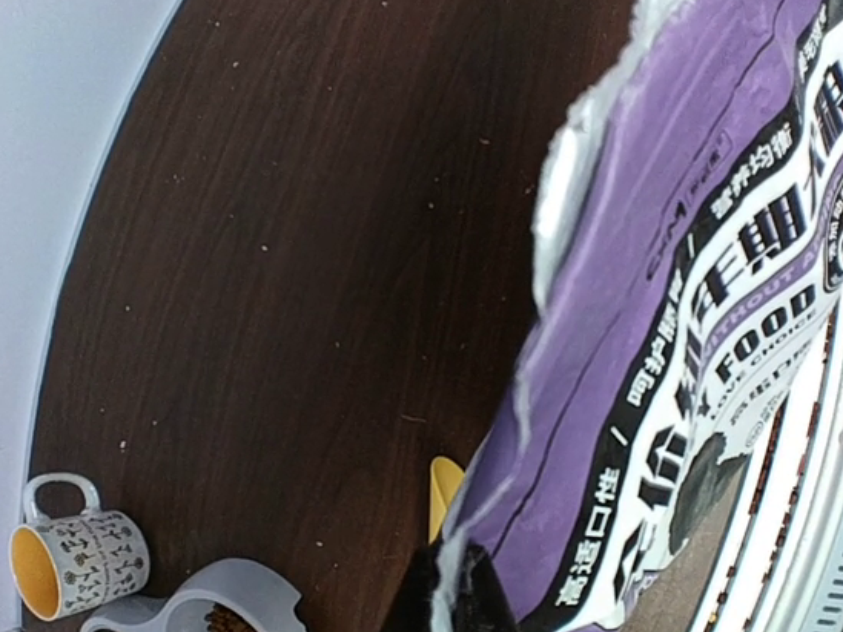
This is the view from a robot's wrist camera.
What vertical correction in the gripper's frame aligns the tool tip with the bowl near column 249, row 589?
down 0.262 m
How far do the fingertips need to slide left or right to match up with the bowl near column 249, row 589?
left 0.156 m
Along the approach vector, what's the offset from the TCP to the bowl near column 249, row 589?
0.156 m
